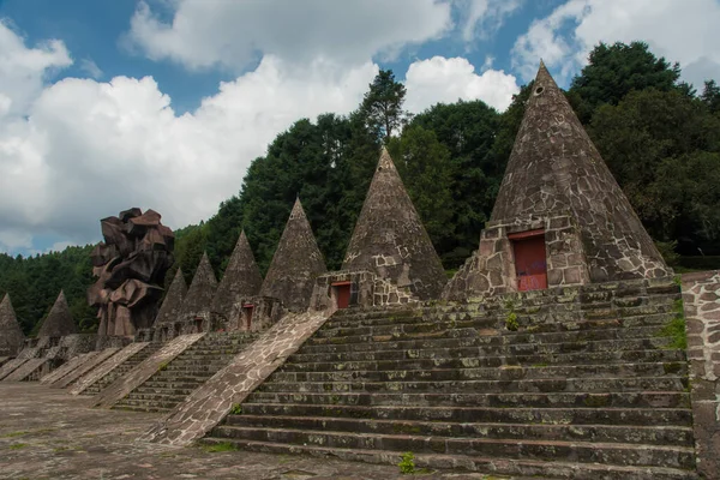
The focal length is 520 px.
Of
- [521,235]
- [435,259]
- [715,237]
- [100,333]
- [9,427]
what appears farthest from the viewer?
[100,333]

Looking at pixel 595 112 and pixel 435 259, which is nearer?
pixel 435 259

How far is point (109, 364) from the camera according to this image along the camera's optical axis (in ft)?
52.5

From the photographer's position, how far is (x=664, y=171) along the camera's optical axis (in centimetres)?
1914

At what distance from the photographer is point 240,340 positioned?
11945mm

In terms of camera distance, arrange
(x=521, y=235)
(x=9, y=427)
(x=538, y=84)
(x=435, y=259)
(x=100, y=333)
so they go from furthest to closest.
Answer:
(x=100, y=333)
(x=435, y=259)
(x=538, y=84)
(x=521, y=235)
(x=9, y=427)

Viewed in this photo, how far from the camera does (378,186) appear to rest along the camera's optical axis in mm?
15594

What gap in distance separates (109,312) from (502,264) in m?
28.5

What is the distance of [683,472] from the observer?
3408 millimetres

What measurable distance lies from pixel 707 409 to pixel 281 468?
3354 mm

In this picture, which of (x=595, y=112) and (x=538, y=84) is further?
(x=595, y=112)

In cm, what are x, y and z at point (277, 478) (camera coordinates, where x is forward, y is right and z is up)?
(411, -65, -188)

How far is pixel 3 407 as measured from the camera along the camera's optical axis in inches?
429

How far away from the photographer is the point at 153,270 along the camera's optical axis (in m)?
31.1

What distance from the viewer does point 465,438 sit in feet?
14.7

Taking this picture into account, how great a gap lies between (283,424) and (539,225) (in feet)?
19.4

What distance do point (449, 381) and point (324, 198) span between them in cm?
2592

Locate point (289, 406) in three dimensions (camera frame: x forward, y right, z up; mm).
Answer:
(6047, -816, -1932)

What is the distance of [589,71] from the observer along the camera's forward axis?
27.0 meters

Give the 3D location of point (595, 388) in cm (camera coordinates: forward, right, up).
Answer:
(459, 208, -131)

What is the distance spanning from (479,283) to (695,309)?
466 centimetres

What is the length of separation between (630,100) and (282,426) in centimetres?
2165

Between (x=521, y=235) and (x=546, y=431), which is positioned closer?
(x=546, y=431)
